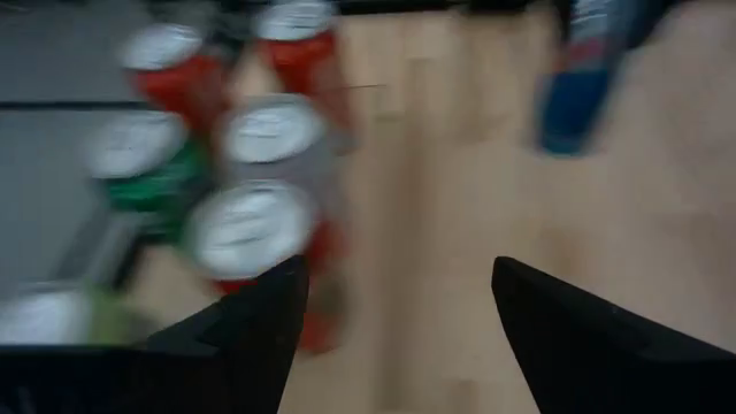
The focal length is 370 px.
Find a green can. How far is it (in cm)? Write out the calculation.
Location: (146, 162)
Endpoints: (116, 119), (185, 218)
Apparent size = sqrt((185 - 116)^2 + (218 - 119)^2) = 121 px
True size: about 7.2 cm
Depth = focal length * true size / apparent size = 370 * 7.2 / 121 = 22.0 cm
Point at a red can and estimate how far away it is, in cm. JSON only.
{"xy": [294, 27], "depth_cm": 26.4}
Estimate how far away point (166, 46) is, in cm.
27.2
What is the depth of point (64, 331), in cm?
15.6
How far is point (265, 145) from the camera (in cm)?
20.2
